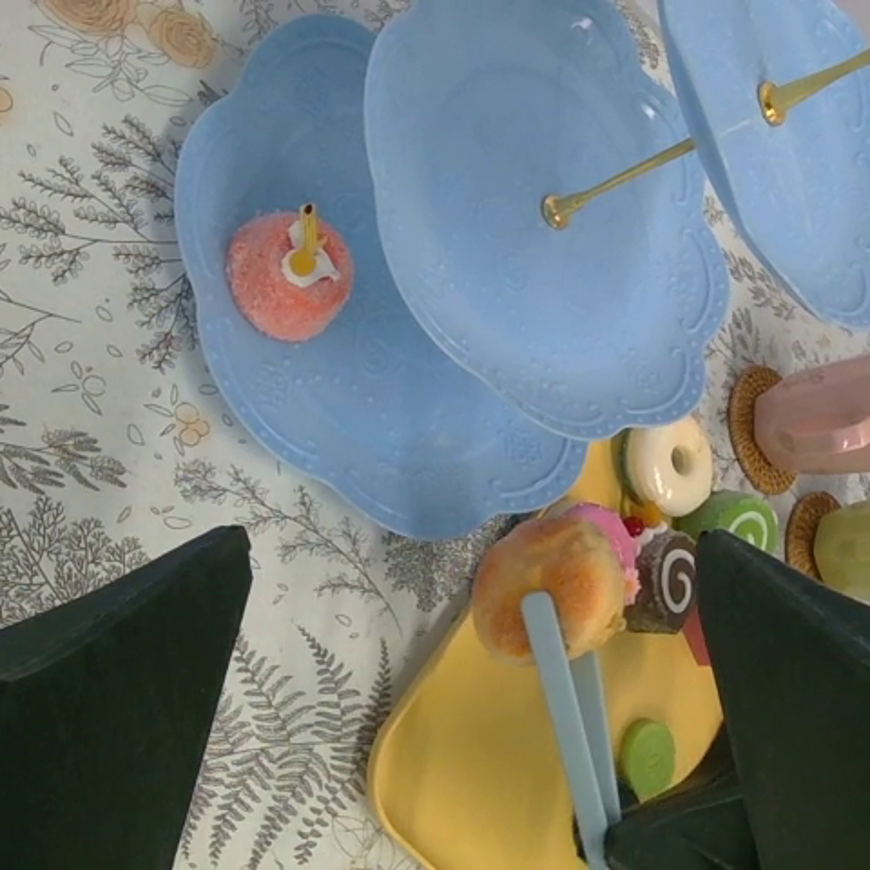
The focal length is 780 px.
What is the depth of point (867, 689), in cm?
8.4
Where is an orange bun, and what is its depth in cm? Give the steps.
Position in the image: (551, 557)
Edge pixels: (473, 590), (622, 590)
Size in pixels = 622 - 473 = 149 px
True size ≈ 6.0 cm
Distance = focal length · true size / size in pixels = 780 · 6.0 / 149 = 31.4 cm
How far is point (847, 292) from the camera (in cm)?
26.0
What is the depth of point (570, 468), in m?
0.432
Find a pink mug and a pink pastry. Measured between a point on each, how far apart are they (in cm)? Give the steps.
Pink mug: pixel (850, 417), depth ≈ 50.0 cm
Pink pastry: pixel (290, 303), depth ≈ 32.5 cm
Offset in the image plane ≈ 32.0 cm
Depth offset = 50.0 - 32.5 = 17.5 cm
Total distance = √(offset in the image plane² + depth offset²) = √(32.0² + 17.5²) = 36.5 cm
